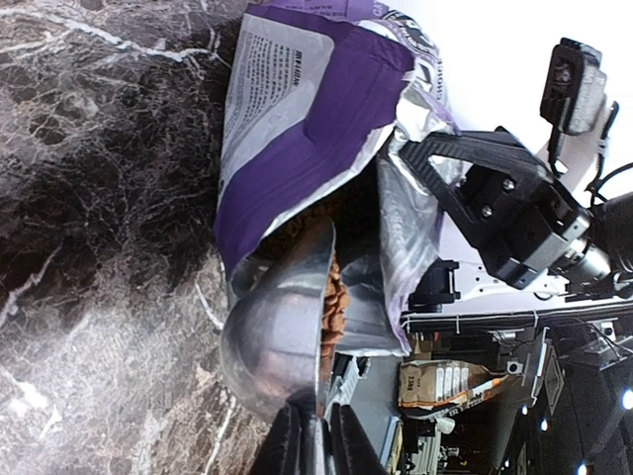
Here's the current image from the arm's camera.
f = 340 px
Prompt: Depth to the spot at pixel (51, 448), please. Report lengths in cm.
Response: Around 10.3 cm

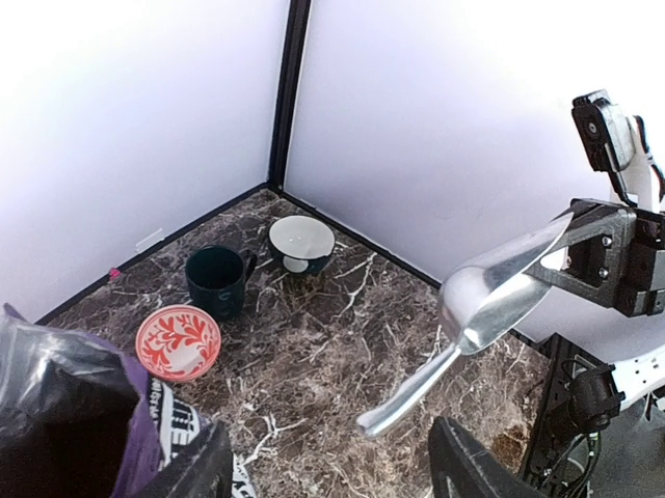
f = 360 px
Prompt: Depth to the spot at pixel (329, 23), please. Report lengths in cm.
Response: Around 58.9 cm

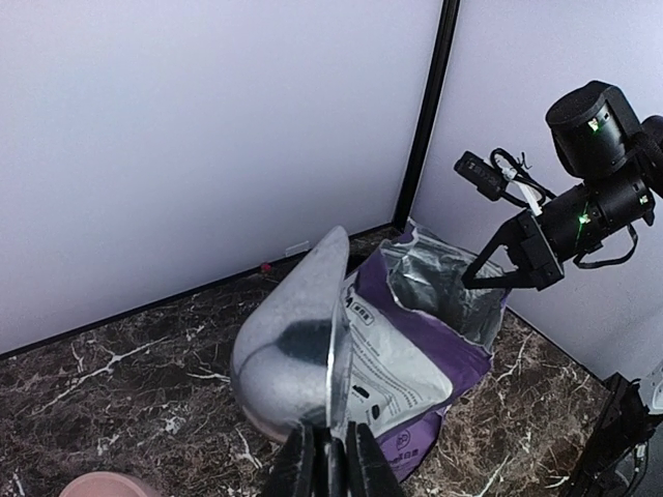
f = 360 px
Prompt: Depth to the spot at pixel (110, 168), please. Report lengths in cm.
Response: Around 47.1 cm

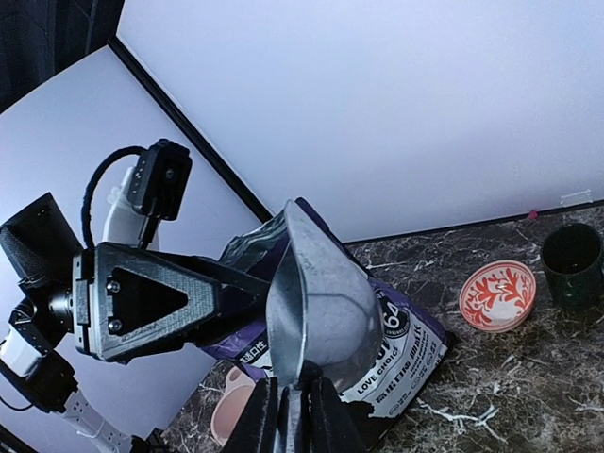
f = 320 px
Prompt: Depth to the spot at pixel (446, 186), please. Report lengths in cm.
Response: Around 59.8 cm

